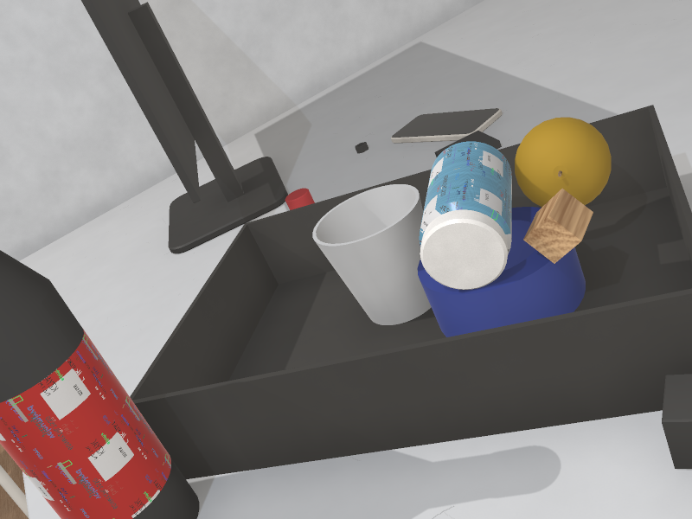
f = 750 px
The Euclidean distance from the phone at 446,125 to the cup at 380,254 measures 425 millimeters.
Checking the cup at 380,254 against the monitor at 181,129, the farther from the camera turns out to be the monitor.
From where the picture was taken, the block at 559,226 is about 483 millimeters away.
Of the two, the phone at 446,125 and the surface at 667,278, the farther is the phone at 446,125.
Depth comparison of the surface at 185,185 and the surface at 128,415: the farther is the surface at 185,185.
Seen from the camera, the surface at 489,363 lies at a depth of 434 millimeters.
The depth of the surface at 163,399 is 508 millimeters.
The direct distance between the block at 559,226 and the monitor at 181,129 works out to 553 millimeters.
